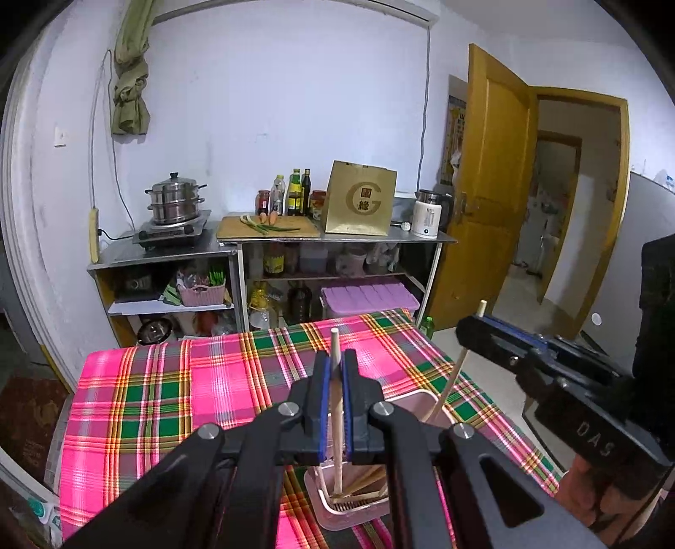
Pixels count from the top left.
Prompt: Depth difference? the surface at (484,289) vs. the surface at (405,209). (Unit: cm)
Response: 38

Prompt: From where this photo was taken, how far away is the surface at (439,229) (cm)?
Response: 132

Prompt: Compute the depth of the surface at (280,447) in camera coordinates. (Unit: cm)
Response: 7

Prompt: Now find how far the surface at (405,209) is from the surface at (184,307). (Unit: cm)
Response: 126

